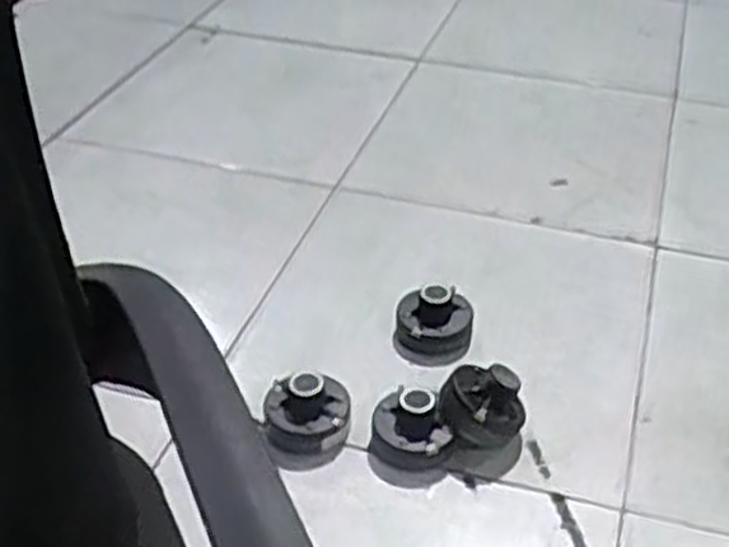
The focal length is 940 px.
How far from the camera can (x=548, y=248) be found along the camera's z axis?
3.472 ft

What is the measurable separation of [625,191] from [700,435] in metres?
0.348

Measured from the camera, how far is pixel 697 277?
1.012 meters

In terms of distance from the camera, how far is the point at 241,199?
3.637ft

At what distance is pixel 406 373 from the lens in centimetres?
92.3

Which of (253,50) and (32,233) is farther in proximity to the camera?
(253,50)

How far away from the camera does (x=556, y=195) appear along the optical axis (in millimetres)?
1107

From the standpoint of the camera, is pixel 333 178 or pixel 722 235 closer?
pixel 722 235

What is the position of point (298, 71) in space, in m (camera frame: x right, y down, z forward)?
(-0.097, -0.297, 1.385)

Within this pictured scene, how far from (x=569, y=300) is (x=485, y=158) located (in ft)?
0.940

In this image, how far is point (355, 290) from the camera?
98.6 centimetres

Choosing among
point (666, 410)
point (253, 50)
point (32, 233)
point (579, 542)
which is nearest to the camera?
point (32, 233)

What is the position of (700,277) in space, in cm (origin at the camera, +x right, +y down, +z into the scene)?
(36.9, 0.5, 101.4)

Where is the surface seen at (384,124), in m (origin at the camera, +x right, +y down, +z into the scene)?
(0.028, -0.207, 1.298)

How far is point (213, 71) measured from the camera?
1391mm

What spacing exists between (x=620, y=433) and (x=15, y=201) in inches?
26.23

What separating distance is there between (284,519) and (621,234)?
0.716 m

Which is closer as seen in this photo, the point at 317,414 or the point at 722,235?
the point at 317,414

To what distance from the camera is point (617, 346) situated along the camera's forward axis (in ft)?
3.109

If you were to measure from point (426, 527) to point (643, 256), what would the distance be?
436 millimetres

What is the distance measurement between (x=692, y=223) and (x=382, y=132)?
0.438m

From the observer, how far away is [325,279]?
3.305ft

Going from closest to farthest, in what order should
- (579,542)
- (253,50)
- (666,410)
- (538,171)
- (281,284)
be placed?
1. (579,542)
2. (666,410)
3. (281,284)
4. (538,171)
5. (253,50)
